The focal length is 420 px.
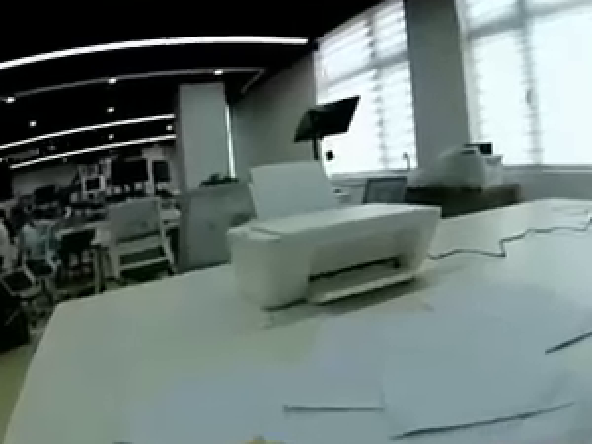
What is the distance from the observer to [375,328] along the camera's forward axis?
2.034 feet

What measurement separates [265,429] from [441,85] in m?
3.386

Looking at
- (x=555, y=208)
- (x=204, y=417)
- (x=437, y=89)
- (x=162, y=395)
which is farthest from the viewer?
(x=437, y=89)

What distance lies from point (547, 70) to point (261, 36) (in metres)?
3.035

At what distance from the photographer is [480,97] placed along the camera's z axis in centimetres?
293.9

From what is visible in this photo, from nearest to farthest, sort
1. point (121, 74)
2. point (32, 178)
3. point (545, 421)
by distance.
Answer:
point (545, 421)
point (121, 74)
point (32, 178)

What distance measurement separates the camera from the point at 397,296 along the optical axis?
0.755 meters

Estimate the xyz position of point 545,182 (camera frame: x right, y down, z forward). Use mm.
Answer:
(1683, -303, 2466)

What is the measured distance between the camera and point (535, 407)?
0.330 metres

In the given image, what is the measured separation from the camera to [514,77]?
8.605 ft

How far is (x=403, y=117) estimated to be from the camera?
12.366ft

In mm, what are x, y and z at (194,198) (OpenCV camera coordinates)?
(-416, -99, 1659)

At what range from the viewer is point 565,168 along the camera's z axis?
91.49 inches

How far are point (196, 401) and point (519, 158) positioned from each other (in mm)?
2906

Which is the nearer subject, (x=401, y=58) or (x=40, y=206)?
(x=401, y=58)

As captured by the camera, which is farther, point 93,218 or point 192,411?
point 93,218

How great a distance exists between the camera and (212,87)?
19.330 ft

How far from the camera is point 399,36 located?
3666mm

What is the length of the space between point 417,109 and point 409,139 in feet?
1.015

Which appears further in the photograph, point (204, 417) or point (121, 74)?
point (121, 74)

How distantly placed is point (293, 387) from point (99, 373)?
1.080 ft

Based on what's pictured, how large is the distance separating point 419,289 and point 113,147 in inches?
251.18

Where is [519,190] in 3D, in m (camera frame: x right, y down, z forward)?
(1.588, -0.253, 2.668)
